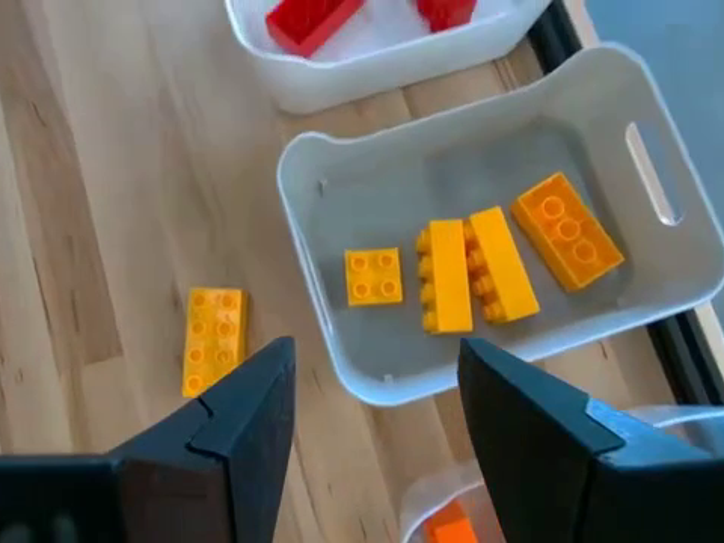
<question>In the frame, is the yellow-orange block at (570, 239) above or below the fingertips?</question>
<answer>above</answer>
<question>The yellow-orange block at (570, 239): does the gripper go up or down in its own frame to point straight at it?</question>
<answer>down</answer>
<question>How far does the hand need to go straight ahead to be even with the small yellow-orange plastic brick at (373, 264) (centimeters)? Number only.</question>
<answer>18.0</answer>
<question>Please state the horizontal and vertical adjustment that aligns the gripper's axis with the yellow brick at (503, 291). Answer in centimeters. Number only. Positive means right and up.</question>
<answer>8.2, -5.0</answer>
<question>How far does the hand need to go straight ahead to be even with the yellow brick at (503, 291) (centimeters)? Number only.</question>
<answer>15.7</answer>
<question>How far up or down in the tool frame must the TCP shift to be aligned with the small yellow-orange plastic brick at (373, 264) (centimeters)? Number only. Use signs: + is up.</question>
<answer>-4.2</answer>
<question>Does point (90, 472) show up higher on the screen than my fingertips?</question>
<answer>no</answer>
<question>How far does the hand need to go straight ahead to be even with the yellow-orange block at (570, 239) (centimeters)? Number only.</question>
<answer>18.0</answer>
